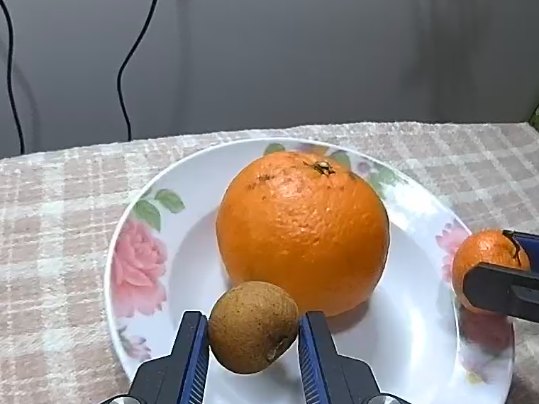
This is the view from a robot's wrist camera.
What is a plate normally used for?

Holding or serving food

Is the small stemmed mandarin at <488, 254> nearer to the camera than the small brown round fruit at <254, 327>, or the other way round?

small brown round fruit

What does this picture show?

A gripper holds a small brown round fruit over a white floral plate with a large orange on it, while a small orange fruit is held by another dark gripper at the right, all above a checked cloth.

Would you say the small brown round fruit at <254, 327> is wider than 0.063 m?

No

